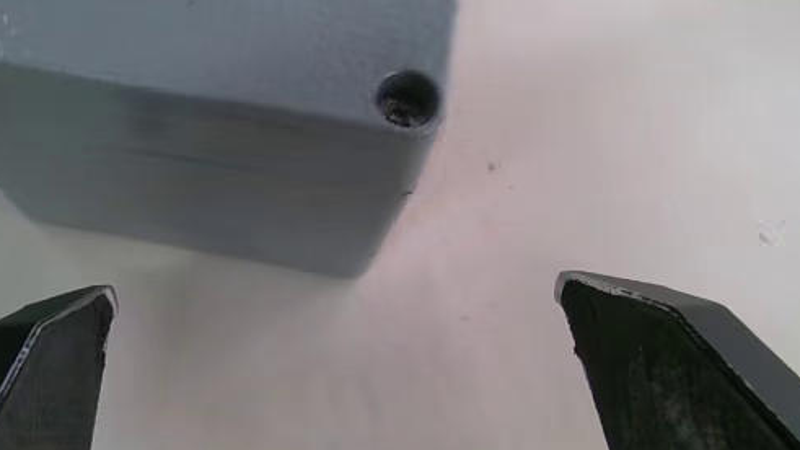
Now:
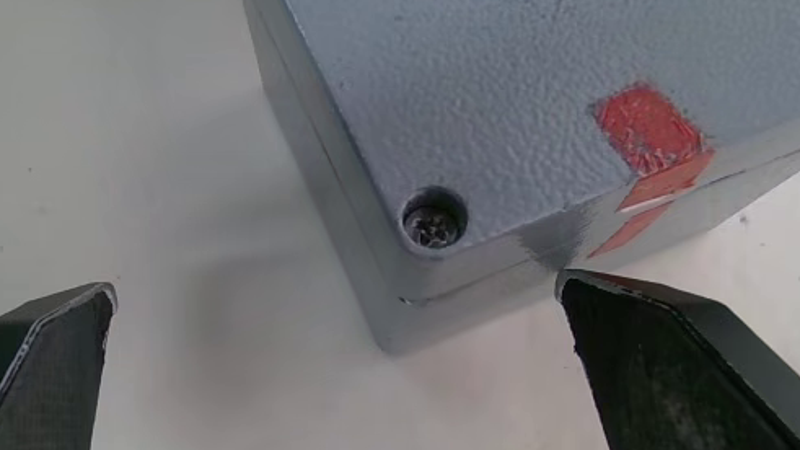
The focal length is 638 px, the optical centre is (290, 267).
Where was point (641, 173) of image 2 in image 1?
moved
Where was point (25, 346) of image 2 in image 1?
on the gripper
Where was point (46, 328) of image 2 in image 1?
on the gripper
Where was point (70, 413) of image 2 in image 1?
on the gripper
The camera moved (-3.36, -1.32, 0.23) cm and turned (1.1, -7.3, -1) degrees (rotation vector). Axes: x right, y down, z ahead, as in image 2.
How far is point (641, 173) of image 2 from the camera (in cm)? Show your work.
In image 1: it moved, so can't triangulate
Depth ≈ 8.0 cm
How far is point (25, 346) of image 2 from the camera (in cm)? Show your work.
In image 1: it moves with the camera, so can't triangulate
Depth ≈ 7.2 cm
